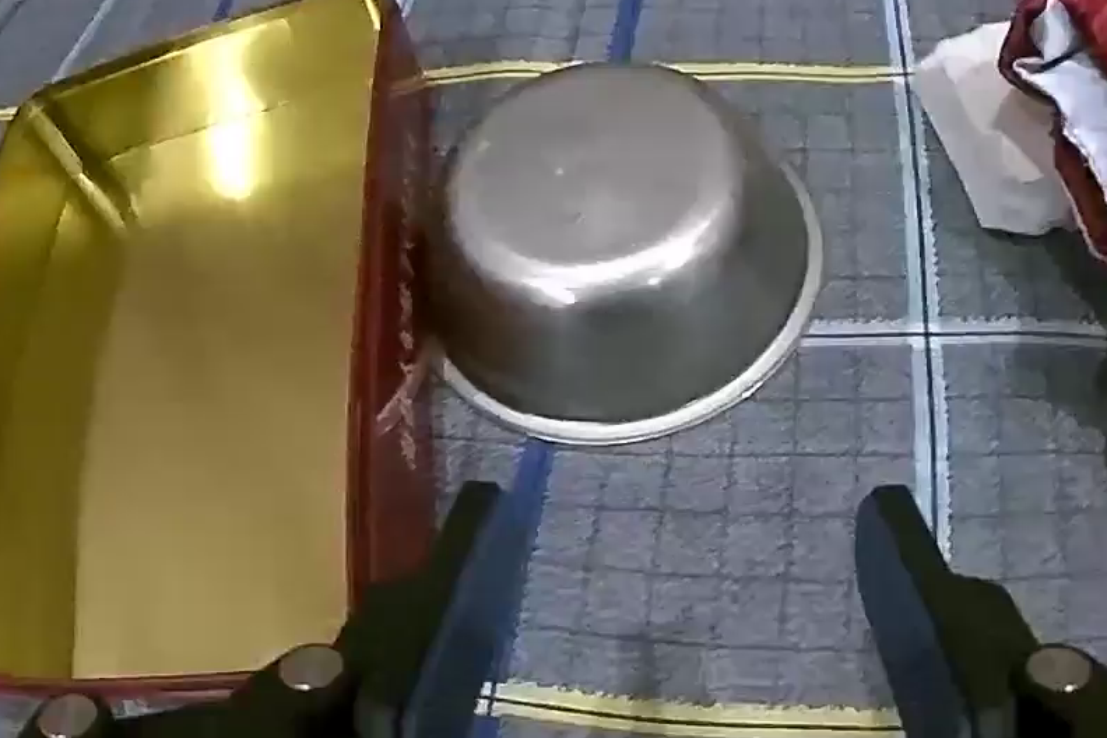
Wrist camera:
Q: For grasp planning: is the width of the steel bowl located at (624, 262) more than 2.6 inches?
A: yes
Q: Pretend the robot grabs the steel bowl located at (624, 262) and brings it to the gold tray located at (165, 452). Does the gripper carry it left or right in the frame?
A: left
Q: To get the steel bowl located at (624, 262) onto the gold tray located at (165, 452), is the required image direction down or up?
A: down
